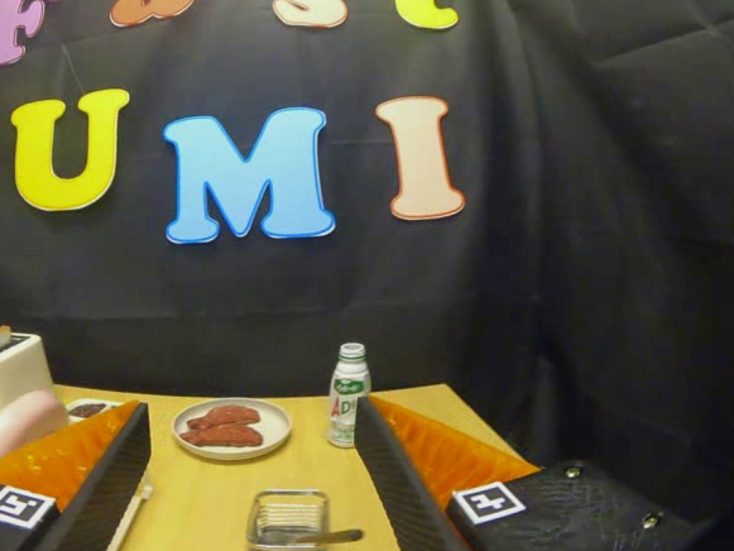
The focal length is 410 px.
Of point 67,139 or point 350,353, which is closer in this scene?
point 350,353

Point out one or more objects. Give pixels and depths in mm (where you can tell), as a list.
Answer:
- small white bottle [348, 394]: 589 mm
- pale stick [116, 541]
- pink plate [15, 429]
- small wire basket [287, 525]

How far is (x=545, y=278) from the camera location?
926 mm

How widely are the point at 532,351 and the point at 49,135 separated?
129.9 cm

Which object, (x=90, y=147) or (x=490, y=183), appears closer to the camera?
(x=90, y=147)

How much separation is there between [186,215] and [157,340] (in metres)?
0.319

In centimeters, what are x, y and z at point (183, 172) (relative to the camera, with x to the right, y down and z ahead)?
(-37.5, -24.7, 77.4)

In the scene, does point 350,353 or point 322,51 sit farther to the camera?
point 322,51

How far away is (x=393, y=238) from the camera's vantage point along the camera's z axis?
0.882 metres

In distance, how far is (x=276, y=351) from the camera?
86.0 cm

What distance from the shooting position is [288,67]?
31.17 inches

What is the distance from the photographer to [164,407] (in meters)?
0.714

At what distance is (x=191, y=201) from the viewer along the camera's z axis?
30.90 inches

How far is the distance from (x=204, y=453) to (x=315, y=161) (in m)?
0.667

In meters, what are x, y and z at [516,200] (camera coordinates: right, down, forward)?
(0.354, -0.187, 0.908)

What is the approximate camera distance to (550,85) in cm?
81.0

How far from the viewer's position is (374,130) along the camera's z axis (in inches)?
33.27

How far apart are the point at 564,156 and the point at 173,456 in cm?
100.5
